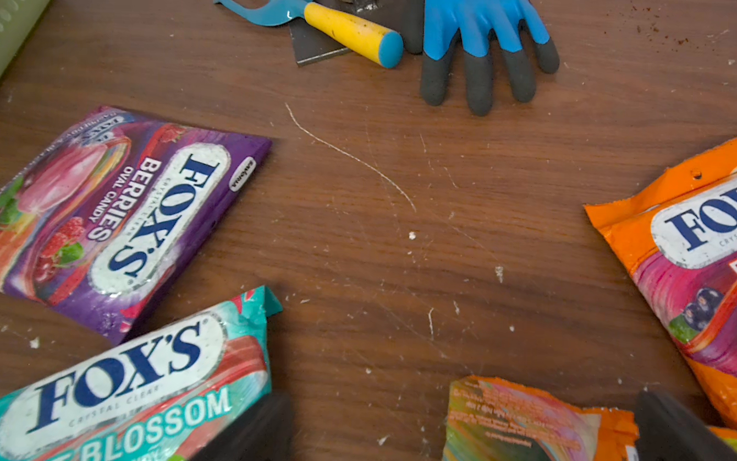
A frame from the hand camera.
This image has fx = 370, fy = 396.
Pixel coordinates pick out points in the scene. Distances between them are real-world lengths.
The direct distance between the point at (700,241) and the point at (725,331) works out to 0.046m.
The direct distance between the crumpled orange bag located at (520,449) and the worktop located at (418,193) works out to 0.149m.
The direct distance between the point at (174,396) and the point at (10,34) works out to 0.387m.
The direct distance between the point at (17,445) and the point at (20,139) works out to 0.246m.
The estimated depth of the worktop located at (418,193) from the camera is 0.248m.
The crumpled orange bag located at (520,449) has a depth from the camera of 0.155m.
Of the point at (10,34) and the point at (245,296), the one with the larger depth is the point at (10,34).
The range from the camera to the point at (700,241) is 0.170m.
